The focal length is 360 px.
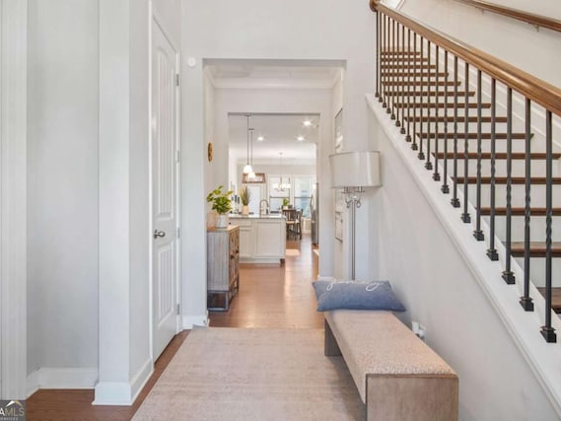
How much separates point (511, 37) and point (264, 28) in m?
2.16

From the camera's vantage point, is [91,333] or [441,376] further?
[91,333]

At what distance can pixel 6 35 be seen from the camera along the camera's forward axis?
1954mm

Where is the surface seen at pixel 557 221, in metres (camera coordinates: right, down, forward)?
(1.60, 0.06, 2.09)

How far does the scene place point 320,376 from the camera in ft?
7.71

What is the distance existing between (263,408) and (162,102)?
2231 millimetres

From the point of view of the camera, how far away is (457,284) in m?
1.78

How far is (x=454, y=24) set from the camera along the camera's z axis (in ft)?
13.1

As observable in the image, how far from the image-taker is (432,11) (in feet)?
14.7

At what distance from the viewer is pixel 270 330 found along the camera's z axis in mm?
3203

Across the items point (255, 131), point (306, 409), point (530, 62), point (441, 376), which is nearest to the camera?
point (441, 376)

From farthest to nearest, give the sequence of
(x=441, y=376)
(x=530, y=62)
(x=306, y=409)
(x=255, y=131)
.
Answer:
(x=255, y=131)
(x=530, y=62)
(x=306, y=409)
(x=441, y=376)

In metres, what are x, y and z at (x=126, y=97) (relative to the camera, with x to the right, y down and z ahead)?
(-0.87, -0.64, 2.03)

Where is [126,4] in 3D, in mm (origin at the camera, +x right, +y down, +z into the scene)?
(-867, -1161, 2019)

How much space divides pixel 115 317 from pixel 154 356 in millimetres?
642

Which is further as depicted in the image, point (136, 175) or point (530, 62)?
point (530, 62)

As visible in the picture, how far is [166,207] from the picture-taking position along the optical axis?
2841 mm

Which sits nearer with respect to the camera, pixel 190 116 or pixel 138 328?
pixel 138 328

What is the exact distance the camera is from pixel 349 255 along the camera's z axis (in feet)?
10.9

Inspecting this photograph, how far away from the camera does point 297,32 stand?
10.8ft

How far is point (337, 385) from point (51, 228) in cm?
202

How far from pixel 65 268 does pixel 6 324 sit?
1.34 ft

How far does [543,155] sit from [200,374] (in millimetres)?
2717
